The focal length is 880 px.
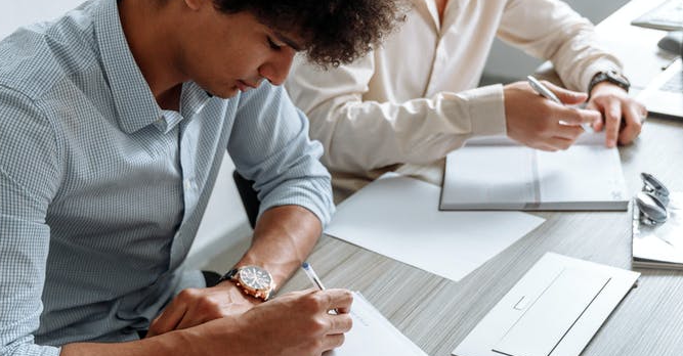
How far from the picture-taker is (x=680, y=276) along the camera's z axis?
117 centimetres

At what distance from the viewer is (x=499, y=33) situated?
2.07m

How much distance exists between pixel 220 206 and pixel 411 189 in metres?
1.37

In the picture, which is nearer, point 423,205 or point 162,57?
point 162,57

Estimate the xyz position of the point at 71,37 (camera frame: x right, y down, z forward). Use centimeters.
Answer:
(-34, -18, 118)

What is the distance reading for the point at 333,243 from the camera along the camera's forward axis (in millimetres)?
1339

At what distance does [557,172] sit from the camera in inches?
57.7

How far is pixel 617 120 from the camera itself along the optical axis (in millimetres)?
1540

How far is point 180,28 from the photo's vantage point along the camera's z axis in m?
1.16

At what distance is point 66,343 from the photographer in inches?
50.9

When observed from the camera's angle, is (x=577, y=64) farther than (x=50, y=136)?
Yes

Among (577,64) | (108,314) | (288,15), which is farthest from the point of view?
(577,64)

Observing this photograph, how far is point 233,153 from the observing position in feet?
4.96

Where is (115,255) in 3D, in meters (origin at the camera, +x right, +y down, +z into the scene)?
(-0.32, 0.11, 1.31)

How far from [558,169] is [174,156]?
64 centimetres

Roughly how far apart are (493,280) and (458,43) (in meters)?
0.87

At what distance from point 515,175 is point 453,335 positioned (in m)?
0.46

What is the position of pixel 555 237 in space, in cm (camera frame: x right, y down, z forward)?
(32, 9, 129)

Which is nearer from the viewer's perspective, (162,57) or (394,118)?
(162,57)

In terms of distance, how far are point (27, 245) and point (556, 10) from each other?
1.35 meters

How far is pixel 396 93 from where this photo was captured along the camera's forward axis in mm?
1865

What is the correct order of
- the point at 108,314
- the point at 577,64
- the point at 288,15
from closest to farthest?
the point at 288,15
the point at 108,314
the point at 577,64

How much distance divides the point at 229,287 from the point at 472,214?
1.35 feet
